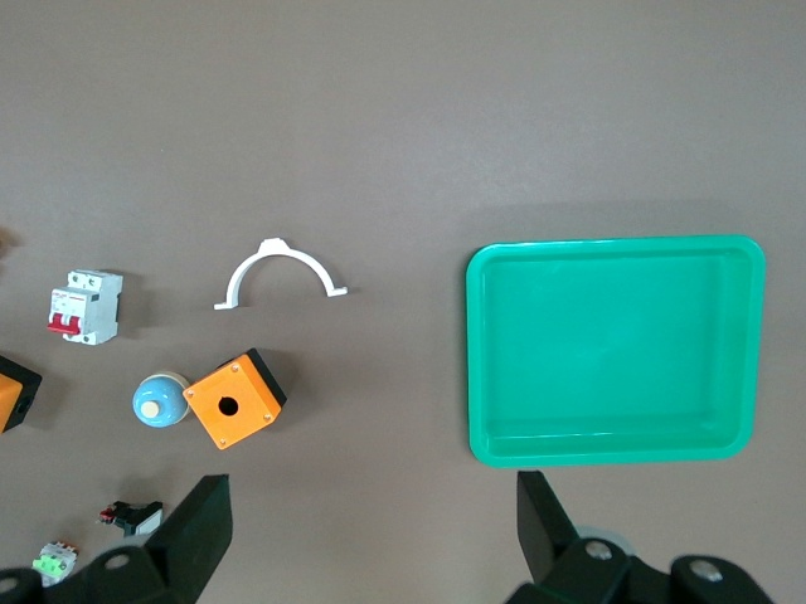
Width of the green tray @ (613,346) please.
32.8 cm.

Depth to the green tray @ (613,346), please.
57.5 cm.

